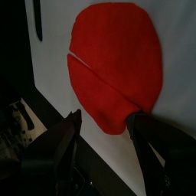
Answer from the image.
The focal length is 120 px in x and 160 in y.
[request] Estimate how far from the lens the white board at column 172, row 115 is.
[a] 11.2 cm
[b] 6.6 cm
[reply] [a]
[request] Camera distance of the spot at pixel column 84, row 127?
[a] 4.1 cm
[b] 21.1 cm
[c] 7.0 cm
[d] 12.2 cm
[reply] [b]
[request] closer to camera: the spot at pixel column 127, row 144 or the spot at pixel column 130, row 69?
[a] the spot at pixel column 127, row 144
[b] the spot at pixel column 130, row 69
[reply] [b]
